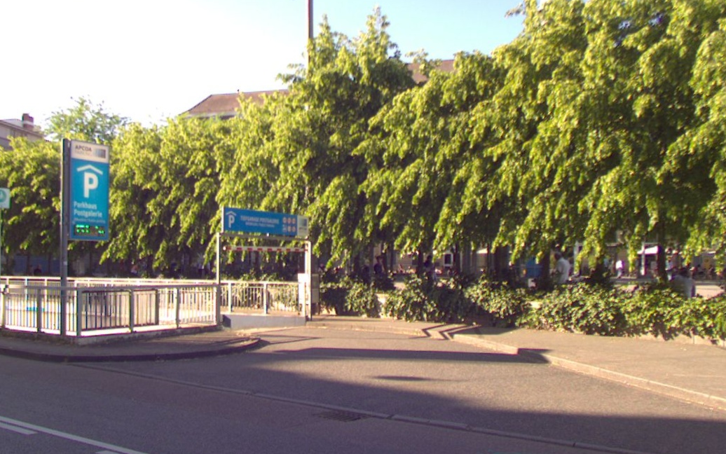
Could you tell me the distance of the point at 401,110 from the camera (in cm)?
1840

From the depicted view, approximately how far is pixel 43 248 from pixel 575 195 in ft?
85.0

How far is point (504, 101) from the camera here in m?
16.4

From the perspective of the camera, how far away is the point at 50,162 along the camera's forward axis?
104 ft

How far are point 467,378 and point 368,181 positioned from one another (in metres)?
9.65

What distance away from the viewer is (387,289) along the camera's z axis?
68.9ft

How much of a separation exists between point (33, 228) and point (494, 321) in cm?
2335

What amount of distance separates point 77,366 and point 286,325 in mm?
8945

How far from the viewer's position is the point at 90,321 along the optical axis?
12.8 metres

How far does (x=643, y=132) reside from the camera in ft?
45.8

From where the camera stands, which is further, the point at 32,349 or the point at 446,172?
the point at 446,172

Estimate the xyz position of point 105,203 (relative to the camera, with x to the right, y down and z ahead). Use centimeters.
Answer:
(-541, -50, 1413)

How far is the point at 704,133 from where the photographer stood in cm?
1240

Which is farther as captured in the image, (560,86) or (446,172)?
(446,172)

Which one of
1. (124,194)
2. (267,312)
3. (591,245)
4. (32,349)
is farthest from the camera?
(124,194)

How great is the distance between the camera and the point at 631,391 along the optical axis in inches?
379

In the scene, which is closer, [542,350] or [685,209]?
[542,350]

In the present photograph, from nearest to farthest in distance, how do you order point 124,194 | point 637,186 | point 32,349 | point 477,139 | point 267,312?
point 32,349 < point 637,186 < point 477,139 < point 267,312 < point 124,194

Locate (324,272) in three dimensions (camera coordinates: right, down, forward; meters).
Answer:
(-1.29, 1.47, 23.07)

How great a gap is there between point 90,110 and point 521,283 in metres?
46.2

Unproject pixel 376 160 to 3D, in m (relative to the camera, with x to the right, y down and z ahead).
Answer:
(0.31, -1.73, 19.28)

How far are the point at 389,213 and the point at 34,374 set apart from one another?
433 inches

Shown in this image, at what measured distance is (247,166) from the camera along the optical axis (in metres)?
21.6
